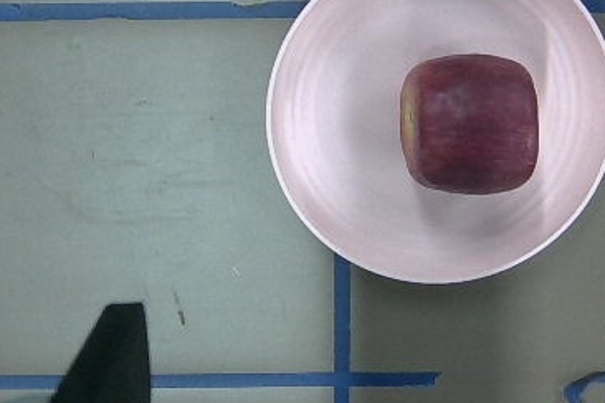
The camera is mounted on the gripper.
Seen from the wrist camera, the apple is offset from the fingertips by 5.5 cm to the right.
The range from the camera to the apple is 38.2 cm.
